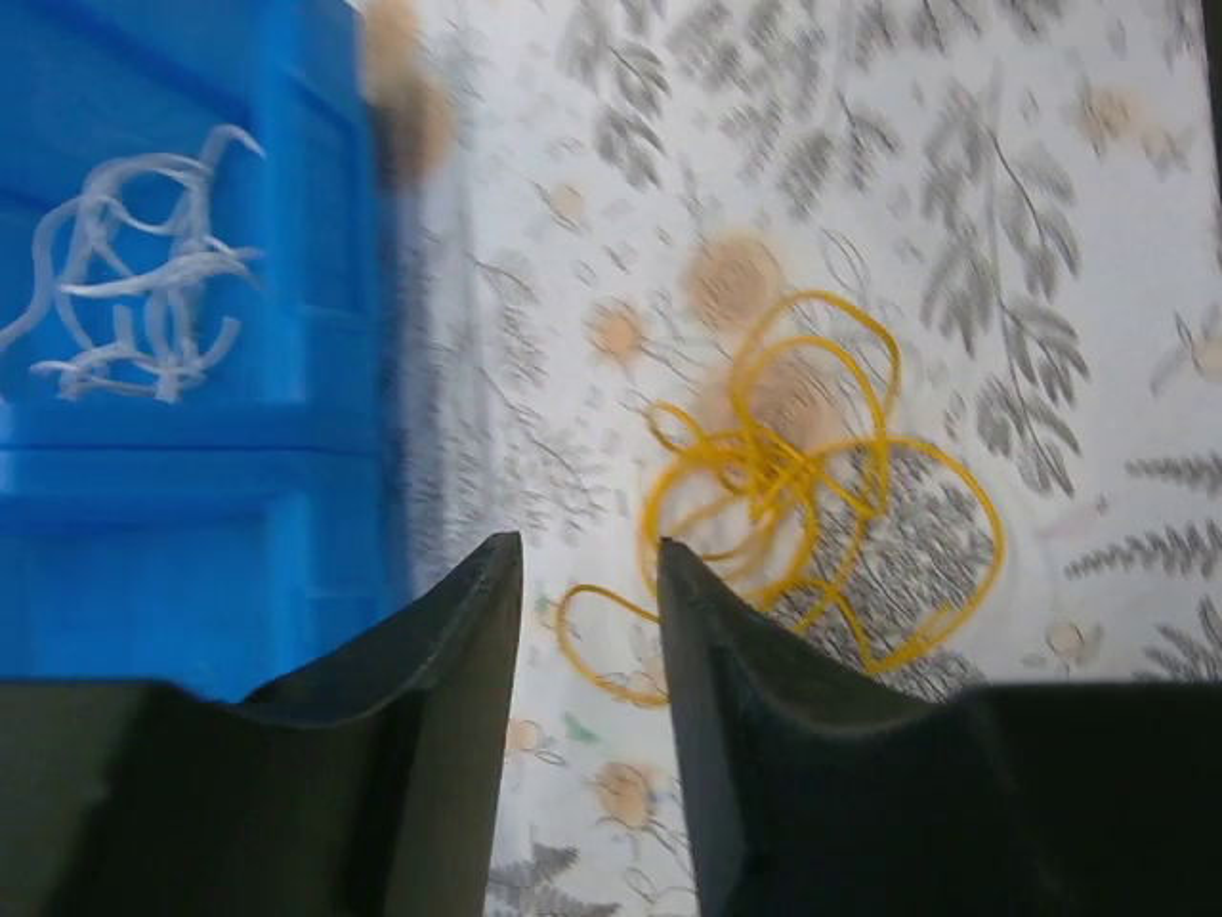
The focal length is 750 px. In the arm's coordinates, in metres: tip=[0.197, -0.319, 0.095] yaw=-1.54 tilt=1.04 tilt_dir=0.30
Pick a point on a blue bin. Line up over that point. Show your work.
Blue bin: at (104, 77)
Where the gripper would land: (698, 552)
Error right in the picture ≈ -0.193 m
Error up in the picture ≈ 0.162 m
Picture right, in the arm's axes = (cos(yaw), sin(yaw)) = (cos(-1.54), sin(-1.54)) = (0.031, -1.000)
Picture up, in the arm's axes = (-sin(yaw), cos(yaw)) = (1.000, 0.031)
Move = error right × picture right + error up × picture up = -0.193 × (0.031, -1.000) + 0.162 × (1.000, 0.031) = (0.156, 0.198) m
Goal = tip + move = (0.197, -0.319) + (0.156, 0.198) = (0.353, -0.121) m
Distance to move = √(0.156² + 0.198²) = 0.252 m
Lined up already (within 0.02 m)? 0.252 ≥ 0.02, so no
